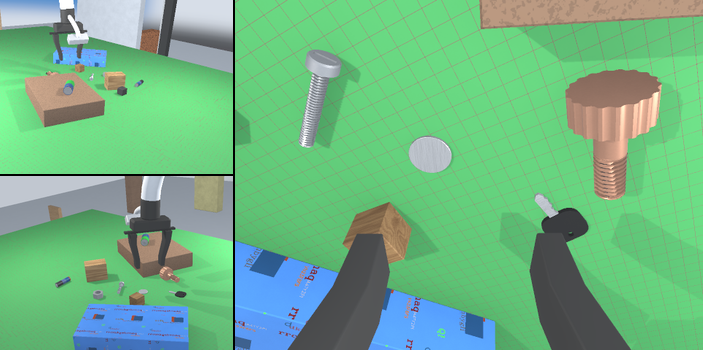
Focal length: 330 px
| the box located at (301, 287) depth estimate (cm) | 24.4 |
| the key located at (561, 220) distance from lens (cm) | 21.7 |
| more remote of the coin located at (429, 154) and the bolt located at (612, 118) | coin |
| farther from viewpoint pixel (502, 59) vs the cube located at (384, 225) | cube located at (384, 225) |
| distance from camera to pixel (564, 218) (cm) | 21.5 |
